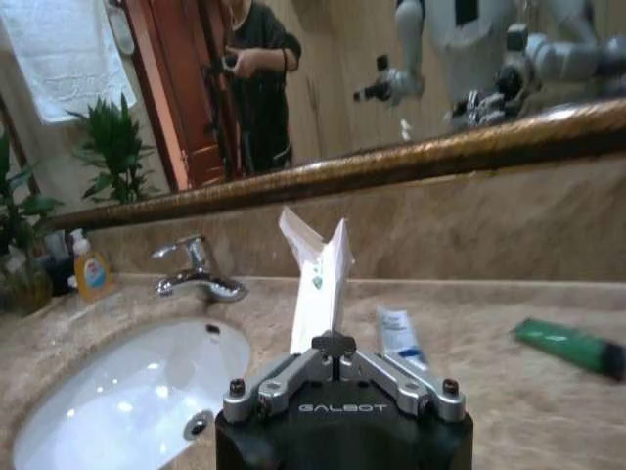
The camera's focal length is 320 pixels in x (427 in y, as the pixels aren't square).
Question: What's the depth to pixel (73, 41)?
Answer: 127.7 cm

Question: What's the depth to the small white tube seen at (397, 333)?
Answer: 43.8 cm

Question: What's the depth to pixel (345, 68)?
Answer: 267.7 cm

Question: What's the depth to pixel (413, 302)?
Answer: 50.2 cm

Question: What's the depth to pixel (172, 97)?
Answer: 239.4 cm

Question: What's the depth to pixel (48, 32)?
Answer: 122.5 cm

